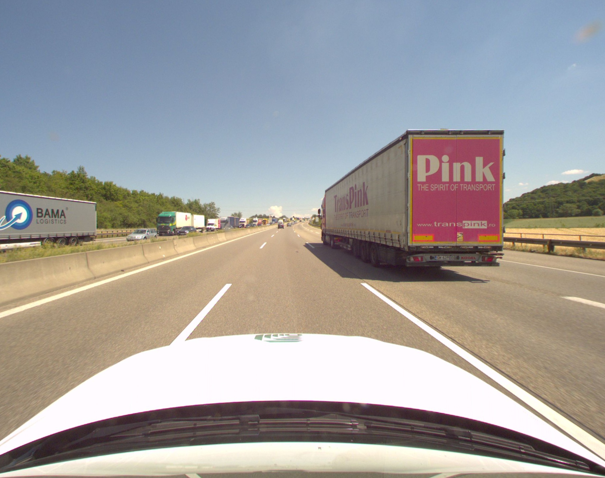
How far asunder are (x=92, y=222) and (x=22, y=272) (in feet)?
78.3

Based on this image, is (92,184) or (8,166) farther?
(92,184)

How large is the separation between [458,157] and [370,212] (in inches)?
165

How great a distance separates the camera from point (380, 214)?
10039mm

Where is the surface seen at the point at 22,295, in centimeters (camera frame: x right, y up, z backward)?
(-594, -118, -571)

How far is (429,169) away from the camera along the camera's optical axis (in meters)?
7.00

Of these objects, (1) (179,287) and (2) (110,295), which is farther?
(1) (179,287)

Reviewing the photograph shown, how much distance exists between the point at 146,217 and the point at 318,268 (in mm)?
72544

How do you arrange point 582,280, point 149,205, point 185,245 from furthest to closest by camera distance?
point 149,205, point 185,245, point 582,280

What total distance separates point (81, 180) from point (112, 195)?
9.24 meters

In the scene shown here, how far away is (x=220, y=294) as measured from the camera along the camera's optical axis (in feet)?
21.2

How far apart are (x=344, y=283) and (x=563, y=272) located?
23.9ft

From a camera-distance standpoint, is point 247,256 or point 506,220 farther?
point 247,256

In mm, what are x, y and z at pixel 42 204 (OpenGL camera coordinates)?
(-19440, 2504, -19919)

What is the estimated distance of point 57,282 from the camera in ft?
22.1

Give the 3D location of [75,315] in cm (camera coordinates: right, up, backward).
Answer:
(-397, -133, -482)

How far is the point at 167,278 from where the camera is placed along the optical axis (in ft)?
26.9

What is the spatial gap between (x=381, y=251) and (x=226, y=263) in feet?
19.7

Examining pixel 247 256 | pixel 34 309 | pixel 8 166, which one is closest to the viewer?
pixel 34 309

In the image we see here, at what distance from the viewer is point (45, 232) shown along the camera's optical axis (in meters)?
20.1

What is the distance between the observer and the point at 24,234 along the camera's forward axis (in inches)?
731

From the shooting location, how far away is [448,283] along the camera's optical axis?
8002 millimetres

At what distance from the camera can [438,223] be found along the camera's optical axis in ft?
21.5
